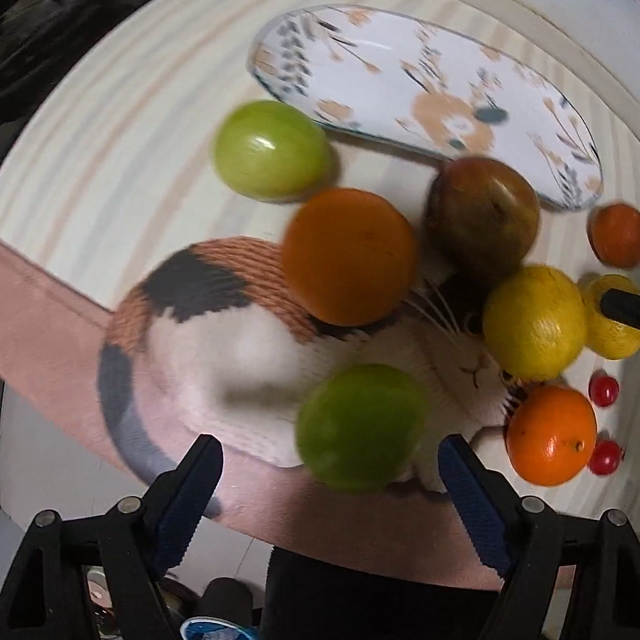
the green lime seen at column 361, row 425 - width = 5.4 cm
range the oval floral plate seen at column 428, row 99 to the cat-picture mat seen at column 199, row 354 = 22.7 cm
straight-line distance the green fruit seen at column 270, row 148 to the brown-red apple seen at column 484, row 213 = 10.0 cm
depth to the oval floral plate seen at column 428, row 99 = 17.3 cm
